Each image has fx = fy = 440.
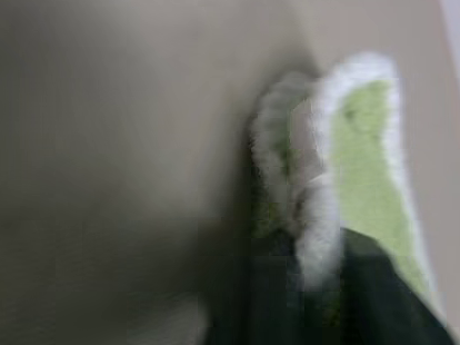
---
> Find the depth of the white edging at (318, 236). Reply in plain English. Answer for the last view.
It's about 7.7 cm away.
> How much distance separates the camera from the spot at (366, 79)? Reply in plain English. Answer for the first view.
12.8 cm from the camera.
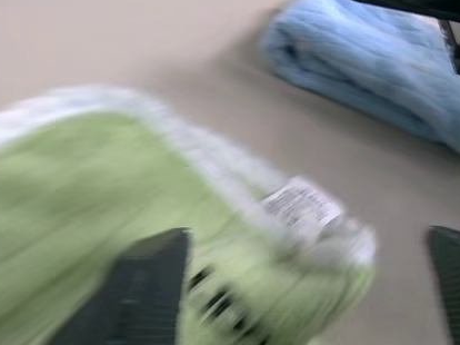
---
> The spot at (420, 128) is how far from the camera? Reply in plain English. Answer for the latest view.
It's 28.6 cm away.
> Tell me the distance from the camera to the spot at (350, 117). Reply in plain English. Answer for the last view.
The depth is 28.4 cm.
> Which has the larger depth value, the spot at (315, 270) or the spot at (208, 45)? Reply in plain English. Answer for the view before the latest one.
The farther one is the spot at (208, 45).
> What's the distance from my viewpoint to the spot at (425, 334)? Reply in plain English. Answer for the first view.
Its depth is about 6.1 cm.
